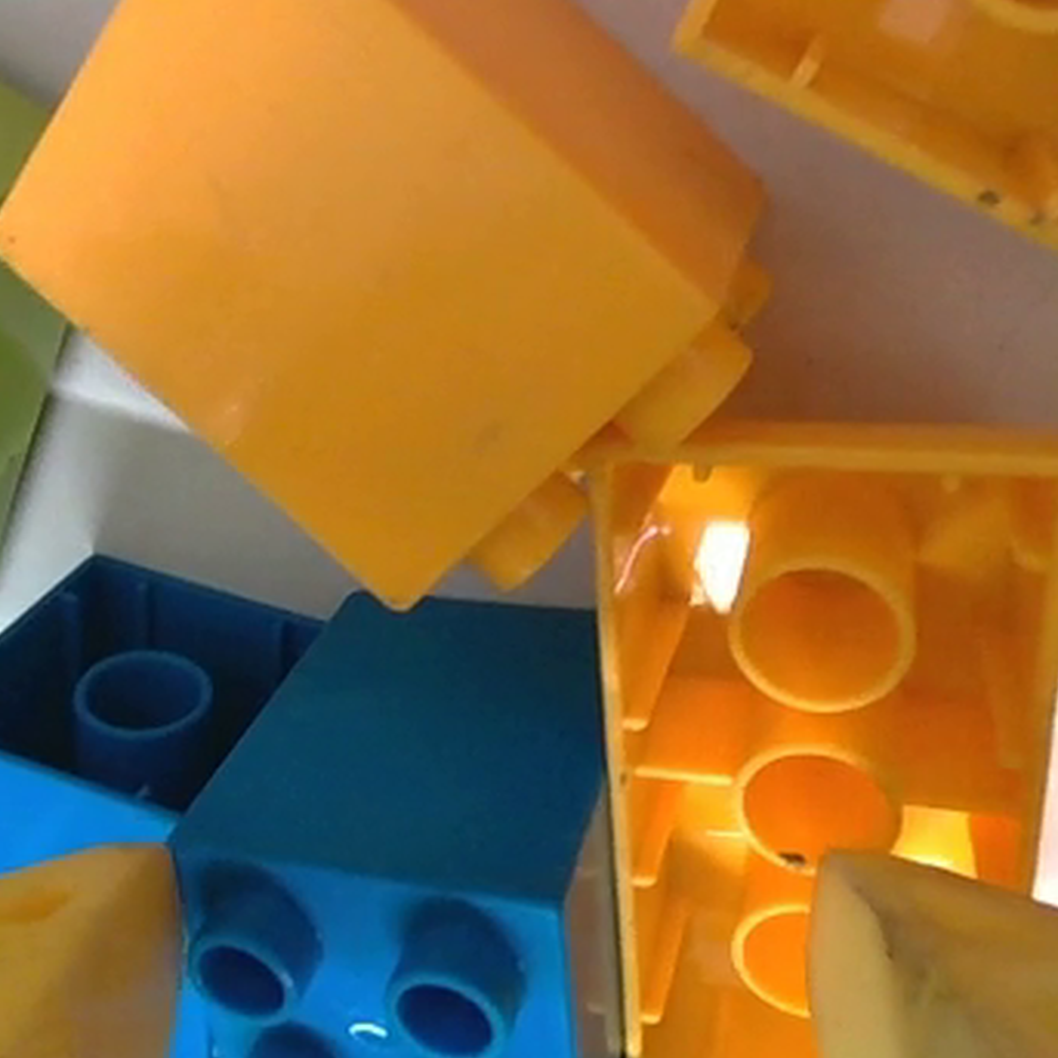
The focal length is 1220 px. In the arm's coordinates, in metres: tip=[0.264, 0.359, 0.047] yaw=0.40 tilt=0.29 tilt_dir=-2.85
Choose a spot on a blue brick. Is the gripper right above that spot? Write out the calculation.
Blue brick: at (393, 859)
Going straight down, the gripper lands at: (496, 905)
Gap right in the image ≈ -0.007 m
Gap up in the image ≈ 0.005 m
Image right, in the arm's axes = (cos(yaw), sin(yaw)) = (cos(0.40), sin(0.40)) = (0.921, 0.389)
Image up, in the arm's axes = (-sin(yaw), cos(yaw)) = (-0.389, 0.921)
Move = gap right * image right + gap up * image up = -0.007 * (0.921, 0.389) + 0.005 * (-0.389, 0.921) = (-0.008, 0.002) m
New position = tip + move = (0.264, 0.359) + (-0.008, 0.002) = (0.256, 0.361) m
Distance to move = sqrt((-0.008)^2 + 0.002^2) = 0.008 m
Lined up (within 0.02 m)? 0.008 < 0.02, so yes
